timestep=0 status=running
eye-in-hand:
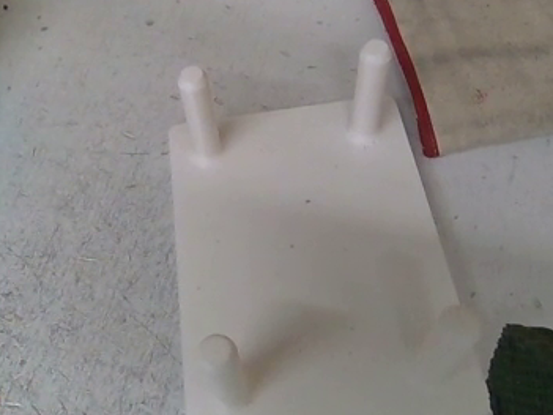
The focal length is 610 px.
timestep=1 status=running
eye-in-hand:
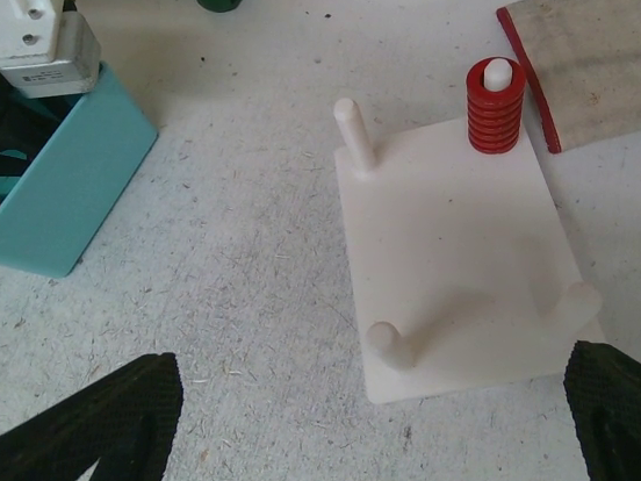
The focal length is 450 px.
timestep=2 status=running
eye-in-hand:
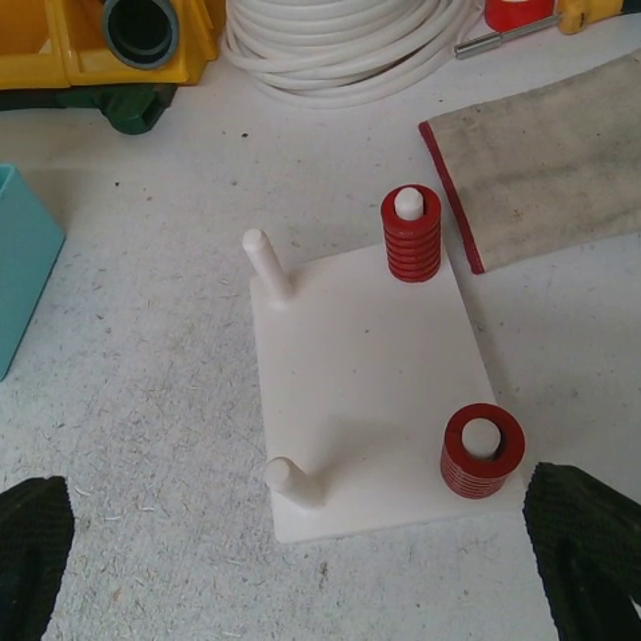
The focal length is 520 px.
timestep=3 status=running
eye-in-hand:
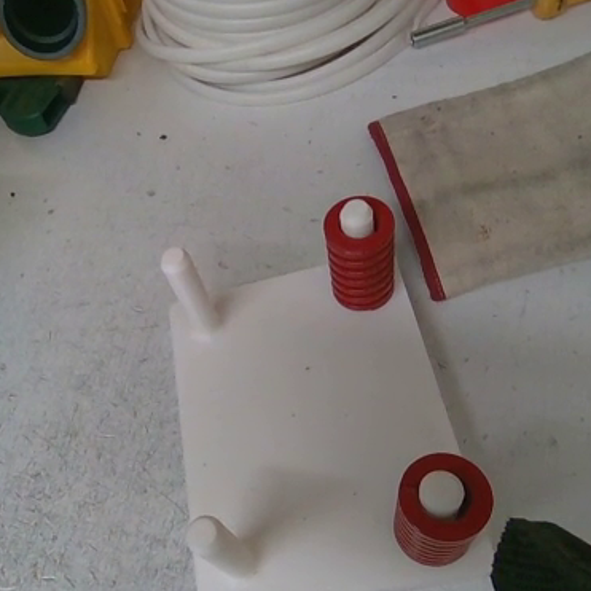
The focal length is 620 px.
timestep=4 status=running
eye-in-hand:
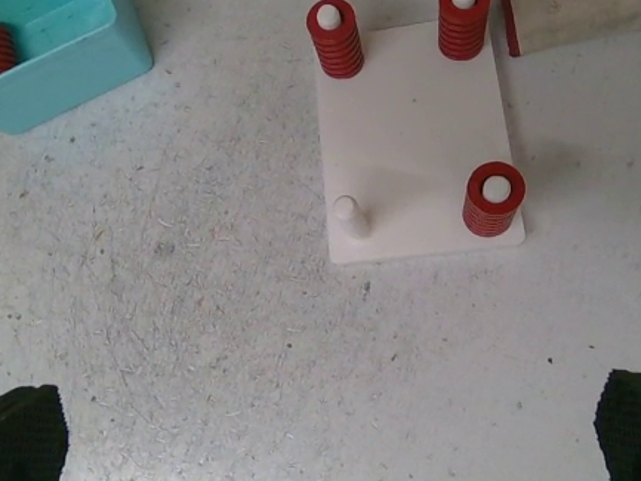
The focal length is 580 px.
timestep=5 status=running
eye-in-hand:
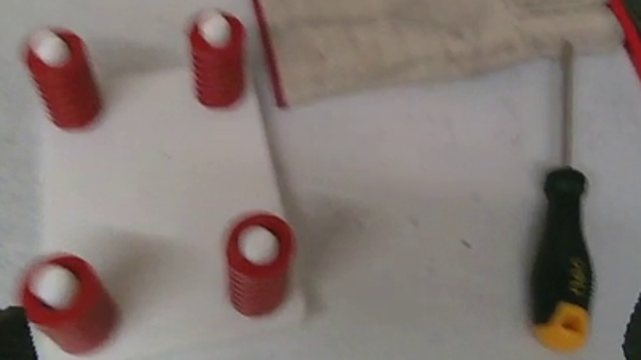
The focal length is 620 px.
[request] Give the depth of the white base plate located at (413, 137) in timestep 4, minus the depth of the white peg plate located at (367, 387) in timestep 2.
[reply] 0.096 metres.
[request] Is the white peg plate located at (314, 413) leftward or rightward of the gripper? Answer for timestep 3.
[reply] Right.
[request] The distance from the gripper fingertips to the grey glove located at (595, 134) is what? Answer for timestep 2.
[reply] 0.322 metres.
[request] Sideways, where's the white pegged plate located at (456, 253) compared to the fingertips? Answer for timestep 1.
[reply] 0.050 metres right.
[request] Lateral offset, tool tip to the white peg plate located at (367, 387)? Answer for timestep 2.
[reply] 0.041 metres right.
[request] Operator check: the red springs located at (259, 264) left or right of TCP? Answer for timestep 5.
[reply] Left.
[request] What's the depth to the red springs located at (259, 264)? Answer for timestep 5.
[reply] 0.251 metres.
